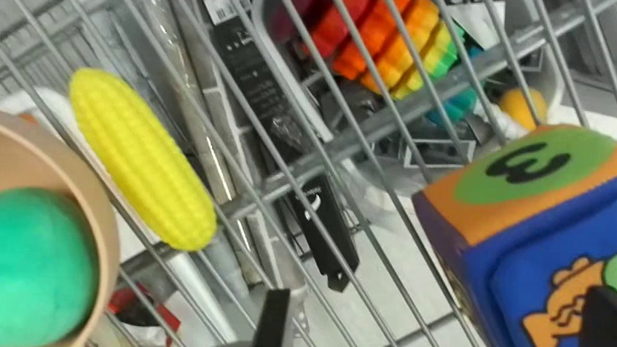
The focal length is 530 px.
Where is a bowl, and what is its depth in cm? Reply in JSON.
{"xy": [42, 154], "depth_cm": 19.9}
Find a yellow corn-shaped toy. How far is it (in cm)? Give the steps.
Position in the image: (142, 159)
Edges: (80, 68), (203, 247)
Apparent size = sqrt((203 - 80)^2 + (247 - 68)^2) = 217 px
True size ≈ 9.1 cm
Distance from the camera = focal length * true size / apparent size = 530 * 9.1 / 217 = 22.2 cm
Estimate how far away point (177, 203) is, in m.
0.24
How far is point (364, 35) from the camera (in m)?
0.57
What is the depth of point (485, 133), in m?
0.68
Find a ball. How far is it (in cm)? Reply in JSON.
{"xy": [17, 267], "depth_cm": 20.6}
